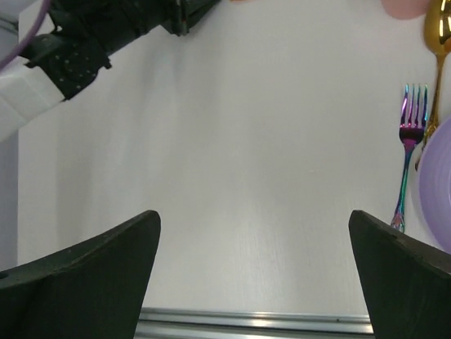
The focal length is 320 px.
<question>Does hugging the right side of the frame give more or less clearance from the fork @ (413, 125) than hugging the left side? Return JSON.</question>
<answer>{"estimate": "less"}</answer>
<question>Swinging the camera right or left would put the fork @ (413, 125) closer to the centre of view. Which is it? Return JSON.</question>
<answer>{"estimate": "right"}</answer>
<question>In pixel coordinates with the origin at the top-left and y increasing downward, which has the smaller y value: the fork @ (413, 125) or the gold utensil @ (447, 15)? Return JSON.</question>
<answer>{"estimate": "the gold utensil"}</answer>
